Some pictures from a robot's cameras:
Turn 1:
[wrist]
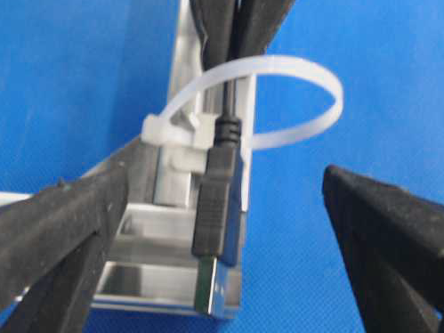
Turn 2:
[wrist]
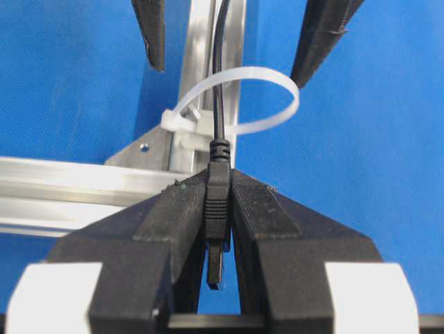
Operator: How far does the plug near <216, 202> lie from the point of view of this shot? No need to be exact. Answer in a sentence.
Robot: The range from the camera to the plug near <216, 202> is 0.13 metres.
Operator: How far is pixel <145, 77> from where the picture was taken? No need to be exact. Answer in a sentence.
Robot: The depth of pixel <145, 77> is 0.25 metres.
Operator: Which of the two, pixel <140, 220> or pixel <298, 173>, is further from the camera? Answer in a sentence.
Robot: Given pixel <140, 220> and pixel <298, 173>, the farther one from the lens is pixel <298, 173>.
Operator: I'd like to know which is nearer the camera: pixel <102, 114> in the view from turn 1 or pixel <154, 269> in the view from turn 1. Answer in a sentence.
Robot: From the camera's viewpoint, the closer of pixel <102, 114> in the view from turn 1 and pixel <154, 269> in the view from turn 1 is pixel <154, 269> in the view from turn 1.
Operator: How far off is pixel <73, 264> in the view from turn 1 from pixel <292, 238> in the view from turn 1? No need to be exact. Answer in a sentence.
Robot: A string stretched from pixel <292, 238> in the view from turn 1 to pixel <73, 264> in the view from turn 1 would measure 0.10 metres.
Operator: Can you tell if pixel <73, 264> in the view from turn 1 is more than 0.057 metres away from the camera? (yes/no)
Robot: yes
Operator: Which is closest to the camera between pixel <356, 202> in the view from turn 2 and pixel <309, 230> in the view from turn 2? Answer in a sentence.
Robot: Between pixel <356, 202> in the view from turn 2 and pixel <309, 230> in the view from turn 2, the one that comes first in depth is pixel <309, 230> in the view from turn 2.
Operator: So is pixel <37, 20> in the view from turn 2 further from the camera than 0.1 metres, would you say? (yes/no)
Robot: yes
